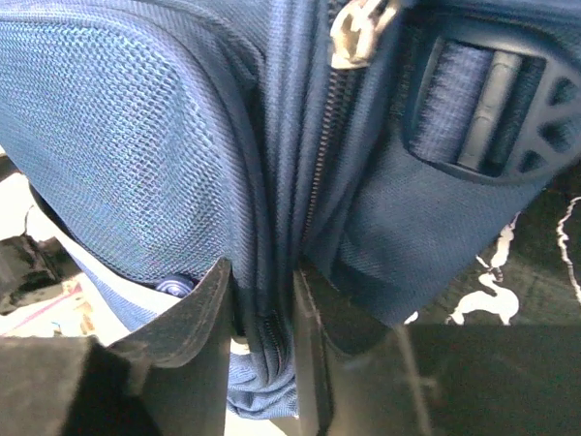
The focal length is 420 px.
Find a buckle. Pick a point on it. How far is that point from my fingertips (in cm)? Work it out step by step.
Where the fingertips would meet: at (264, 261), depth: about 14.9 cm
Buckle: at (530, 135), depth: about 9.6 cm
Ahead = object depth - fingertip depth = 9.6 - 14.9 = -5.3 cm
Right of the fingertips: about 6.2 cm
Down from the fingertips: about -3.6 cm
Distance = sqrt(ahead^2 + right^2 + down^2) = sqrt((-5.3)^2 + 6.2^2 + (-3.6)^2) = 8.9 cm
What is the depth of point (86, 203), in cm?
15.7
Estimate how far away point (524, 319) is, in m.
0.156
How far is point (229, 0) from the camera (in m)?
0.110
